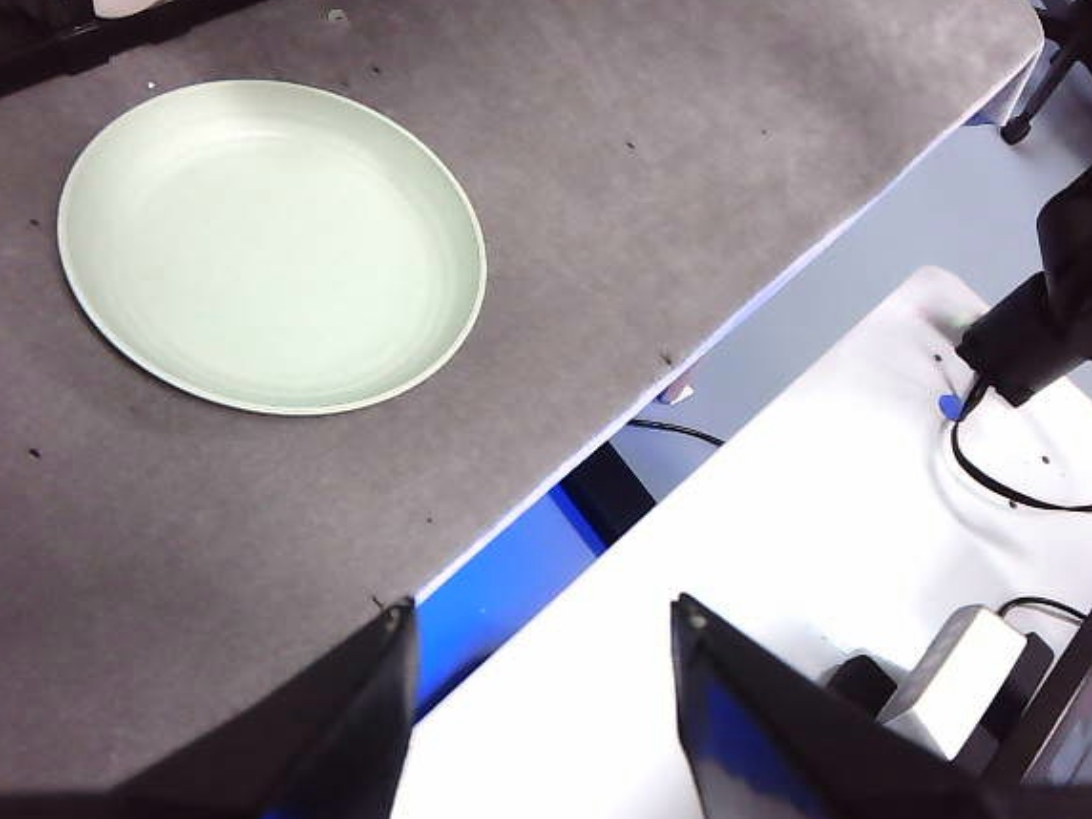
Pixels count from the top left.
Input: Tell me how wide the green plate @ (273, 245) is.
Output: The real-world width of the green plate @ (273, 245) is close to 20.0 centimeters.
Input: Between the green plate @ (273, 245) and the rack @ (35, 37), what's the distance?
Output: The real-world distance between the green plate @ (273, 245) and the rack @ (35, 37) is approximately 15.9 centimeters.
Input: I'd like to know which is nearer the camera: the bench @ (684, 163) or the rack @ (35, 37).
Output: Checking the bench @ (684, 163) against the rack @ (35, 37), the one with less depth is the rack.
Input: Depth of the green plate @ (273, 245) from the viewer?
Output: The green plate @ (273, 245) lies at roughly 44.4 centimeters from the camera.
